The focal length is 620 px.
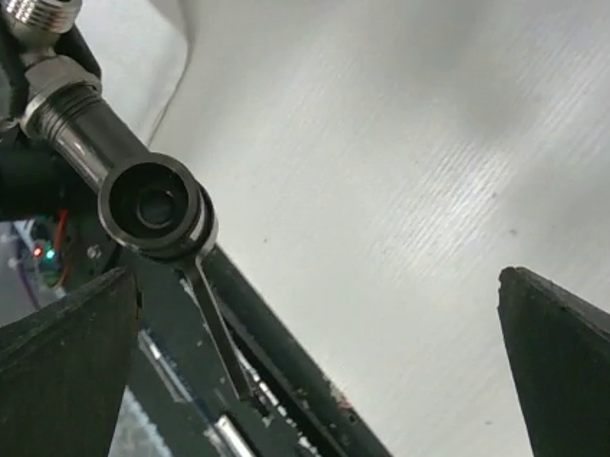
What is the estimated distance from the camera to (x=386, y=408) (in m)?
0.37

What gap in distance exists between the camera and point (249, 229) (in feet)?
1.39

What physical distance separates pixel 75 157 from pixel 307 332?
0.830 ft

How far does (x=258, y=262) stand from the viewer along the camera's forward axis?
0.42 meters

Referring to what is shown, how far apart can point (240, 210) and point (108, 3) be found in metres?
0.19

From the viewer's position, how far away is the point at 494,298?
325mm

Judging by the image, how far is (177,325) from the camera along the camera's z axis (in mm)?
470

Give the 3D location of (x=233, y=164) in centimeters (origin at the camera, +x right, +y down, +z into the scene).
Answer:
(-4.8, -4.4, 42.8)

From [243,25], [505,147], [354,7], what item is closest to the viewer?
[505,147]

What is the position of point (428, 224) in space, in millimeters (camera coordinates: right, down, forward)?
(69, -2, 344)

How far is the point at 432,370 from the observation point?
1.151 feet

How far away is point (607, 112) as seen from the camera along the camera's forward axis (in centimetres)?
28.4

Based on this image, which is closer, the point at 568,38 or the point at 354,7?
the point at 568,38

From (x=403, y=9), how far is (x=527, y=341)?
0.26 meters

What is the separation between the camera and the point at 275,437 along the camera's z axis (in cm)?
42.3

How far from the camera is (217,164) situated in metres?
0.44

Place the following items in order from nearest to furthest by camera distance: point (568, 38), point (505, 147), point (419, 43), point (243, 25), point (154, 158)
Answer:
point (154, 158)
point (568, 38)
point (505, 147)
point (419, 43)
point (243, 25)

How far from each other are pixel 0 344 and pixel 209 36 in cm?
36.6

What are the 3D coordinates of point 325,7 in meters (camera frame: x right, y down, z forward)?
(0.013, -0.134, 0.372)

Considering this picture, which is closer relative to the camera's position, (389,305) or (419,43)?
(419,43)

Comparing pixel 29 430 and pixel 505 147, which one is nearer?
pixel 29 430

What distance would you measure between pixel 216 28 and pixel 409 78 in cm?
15.5

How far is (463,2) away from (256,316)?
0.24m
